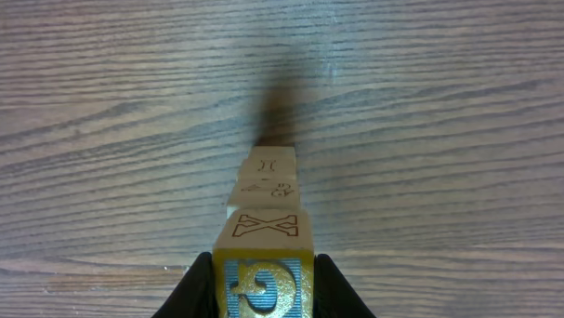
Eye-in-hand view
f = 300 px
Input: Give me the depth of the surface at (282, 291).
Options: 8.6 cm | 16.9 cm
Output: 8.6 cm
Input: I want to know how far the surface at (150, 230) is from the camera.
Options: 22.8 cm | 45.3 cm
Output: 22.8 cm
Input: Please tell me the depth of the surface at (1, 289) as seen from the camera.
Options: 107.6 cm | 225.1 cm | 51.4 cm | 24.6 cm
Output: 24.6 cm
